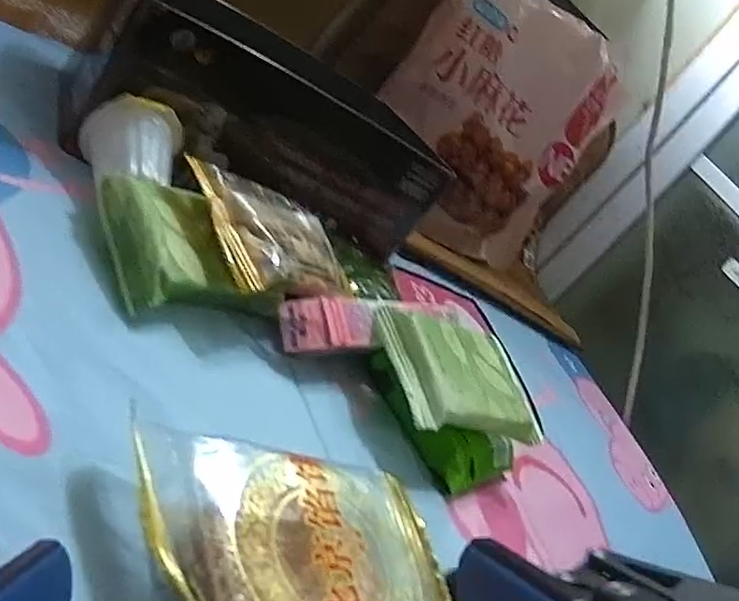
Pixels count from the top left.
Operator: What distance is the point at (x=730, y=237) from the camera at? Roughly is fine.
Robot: Its depth is about 27 in.
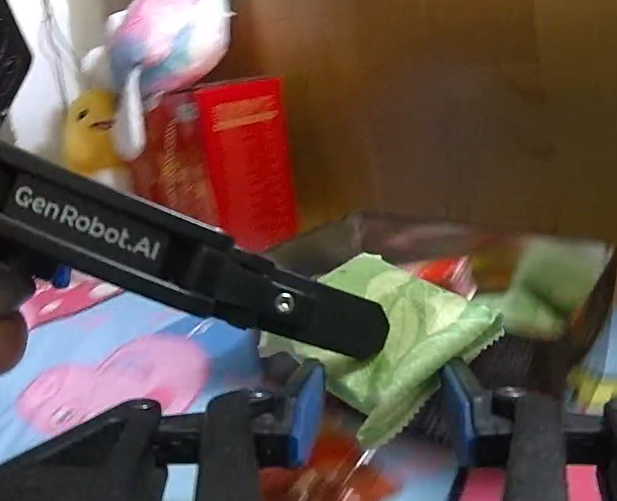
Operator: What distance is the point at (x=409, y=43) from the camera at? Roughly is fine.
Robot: Its depth is about 17 in.
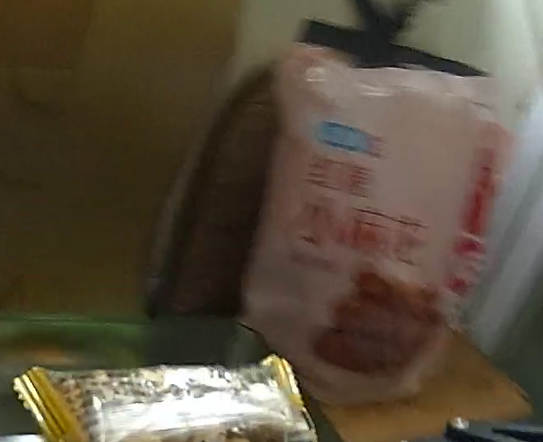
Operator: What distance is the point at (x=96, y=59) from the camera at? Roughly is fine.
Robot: Its depth is about 13 in.
